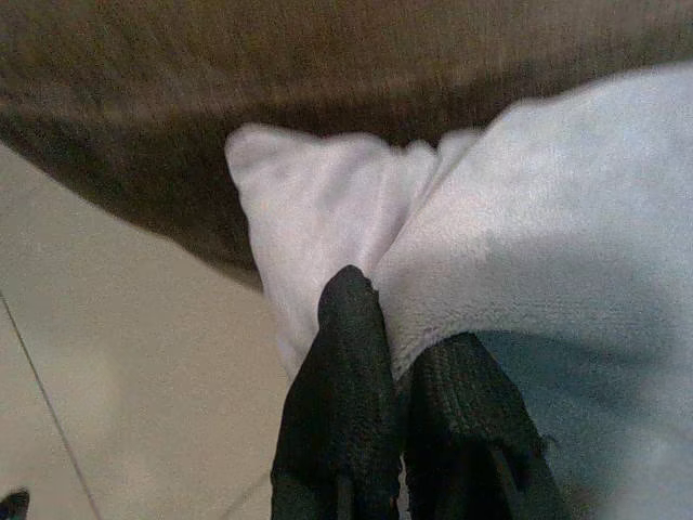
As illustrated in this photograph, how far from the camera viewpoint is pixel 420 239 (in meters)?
0.090

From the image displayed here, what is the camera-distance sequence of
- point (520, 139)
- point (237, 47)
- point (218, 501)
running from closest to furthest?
point (520, 139), point (237, 47), point (218, 501)

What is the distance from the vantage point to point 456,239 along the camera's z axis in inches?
3.26

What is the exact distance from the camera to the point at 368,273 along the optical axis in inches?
4.06

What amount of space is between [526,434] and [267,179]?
118 mm

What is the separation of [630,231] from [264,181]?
0.361ft

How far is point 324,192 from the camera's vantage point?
0.137 metres

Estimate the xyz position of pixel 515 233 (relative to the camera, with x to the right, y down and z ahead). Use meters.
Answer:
(0.031, -0.005, 0.082)

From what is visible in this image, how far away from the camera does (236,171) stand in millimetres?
163

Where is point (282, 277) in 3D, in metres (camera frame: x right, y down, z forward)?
(-0.020, 0.005, 0.133)

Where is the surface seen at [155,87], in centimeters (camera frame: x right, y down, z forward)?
(-7.0, -6.3, 15.8)

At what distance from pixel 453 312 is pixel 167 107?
0.451 ft

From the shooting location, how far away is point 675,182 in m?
0.097

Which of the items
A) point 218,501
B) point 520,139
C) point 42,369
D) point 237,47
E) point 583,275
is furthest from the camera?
point 42,369

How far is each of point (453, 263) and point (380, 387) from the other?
0.026 metres

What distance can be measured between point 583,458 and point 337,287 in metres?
0.058

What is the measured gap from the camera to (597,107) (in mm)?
115

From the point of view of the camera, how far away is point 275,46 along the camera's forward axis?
0.143 metres

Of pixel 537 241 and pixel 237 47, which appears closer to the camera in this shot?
pixel 537 241

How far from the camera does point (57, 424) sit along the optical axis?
552 mm

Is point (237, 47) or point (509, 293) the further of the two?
point (237, 47)

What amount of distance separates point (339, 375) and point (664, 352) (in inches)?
2.30

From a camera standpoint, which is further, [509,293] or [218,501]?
[218,501]
